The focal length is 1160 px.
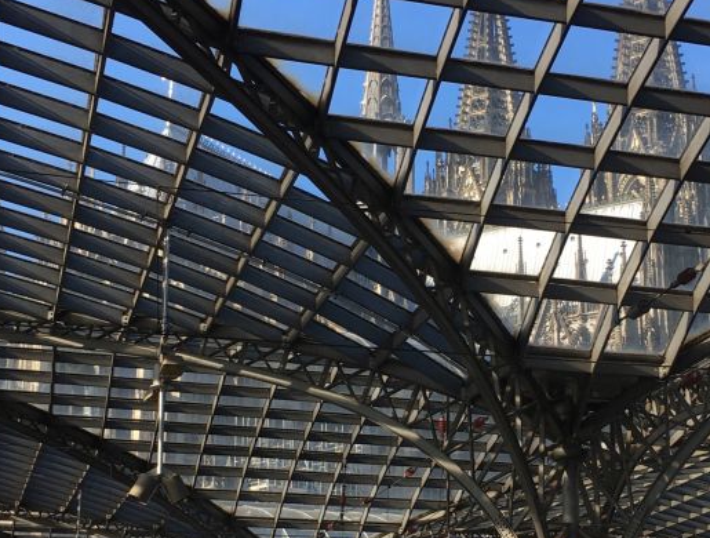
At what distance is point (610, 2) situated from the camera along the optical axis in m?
16.8

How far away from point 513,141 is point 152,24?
6276 mm

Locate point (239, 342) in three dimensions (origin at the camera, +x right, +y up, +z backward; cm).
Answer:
(-283, -184, -2913)

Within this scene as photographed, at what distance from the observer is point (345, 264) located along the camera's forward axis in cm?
2474

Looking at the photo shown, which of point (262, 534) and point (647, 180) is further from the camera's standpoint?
point (262, 534)

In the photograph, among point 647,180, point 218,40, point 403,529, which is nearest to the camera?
point 218,40

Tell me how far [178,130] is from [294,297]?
5485mm

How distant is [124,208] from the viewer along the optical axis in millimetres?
24229

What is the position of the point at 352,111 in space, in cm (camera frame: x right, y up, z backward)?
(-2, 258, -1943)

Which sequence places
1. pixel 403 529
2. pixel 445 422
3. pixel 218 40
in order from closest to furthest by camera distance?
pixel 218 40 < pixel 445 422 < pixel 403 529

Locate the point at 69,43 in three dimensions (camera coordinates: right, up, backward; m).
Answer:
(-4.38, 3.47, -18.99)

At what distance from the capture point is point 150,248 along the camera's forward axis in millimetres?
25958

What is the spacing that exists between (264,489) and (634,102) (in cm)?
2582

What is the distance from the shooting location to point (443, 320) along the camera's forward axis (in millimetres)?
21572

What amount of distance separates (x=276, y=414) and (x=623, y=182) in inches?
681

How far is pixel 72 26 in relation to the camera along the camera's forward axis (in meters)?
18.7

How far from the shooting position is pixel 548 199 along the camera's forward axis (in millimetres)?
21211

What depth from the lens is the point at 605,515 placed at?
22.7m

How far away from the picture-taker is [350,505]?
42.1 meters

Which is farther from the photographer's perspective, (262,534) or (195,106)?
(262,534)

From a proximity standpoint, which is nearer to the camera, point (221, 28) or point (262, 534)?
point (221, 28)

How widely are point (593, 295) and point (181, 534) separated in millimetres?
27551

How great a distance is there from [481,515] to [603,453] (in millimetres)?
15837
